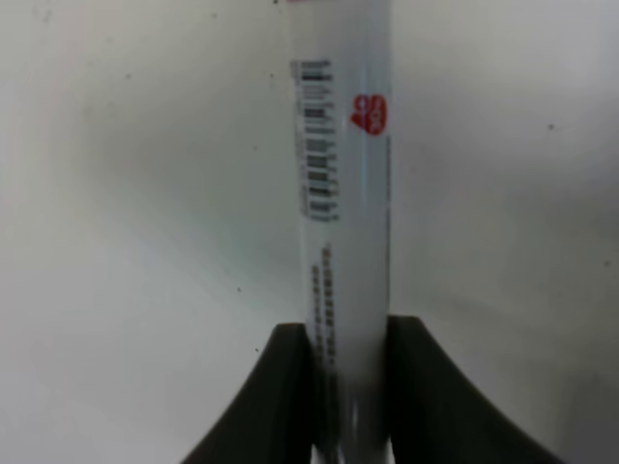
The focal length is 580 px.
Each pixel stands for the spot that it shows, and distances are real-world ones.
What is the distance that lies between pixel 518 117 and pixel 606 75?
0.021 metres

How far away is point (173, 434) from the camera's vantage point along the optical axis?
20.3 centimetres

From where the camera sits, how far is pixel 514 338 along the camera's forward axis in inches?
5.88

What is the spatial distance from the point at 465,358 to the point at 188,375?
0.309 feet

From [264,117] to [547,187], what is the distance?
0.266 feet

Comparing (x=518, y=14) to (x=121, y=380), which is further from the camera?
(x=121, y=380)

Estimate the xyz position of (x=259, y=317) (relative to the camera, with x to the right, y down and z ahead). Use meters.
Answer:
(-0.015, 0.026, 0.182)

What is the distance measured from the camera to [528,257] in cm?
14.6

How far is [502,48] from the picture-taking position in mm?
144

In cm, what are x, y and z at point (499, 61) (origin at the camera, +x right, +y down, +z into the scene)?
(4.7, -4.3, 14.4)

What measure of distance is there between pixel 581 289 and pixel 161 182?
13.0 cm

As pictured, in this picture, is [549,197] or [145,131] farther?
[145,131]

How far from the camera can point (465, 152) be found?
0.492 feet

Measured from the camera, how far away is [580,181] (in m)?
0.139

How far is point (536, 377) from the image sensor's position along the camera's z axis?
0.148 metres

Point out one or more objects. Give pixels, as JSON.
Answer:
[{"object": "labelled barrel", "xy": [343, 193]}]

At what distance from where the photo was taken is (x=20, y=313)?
0.234 metres
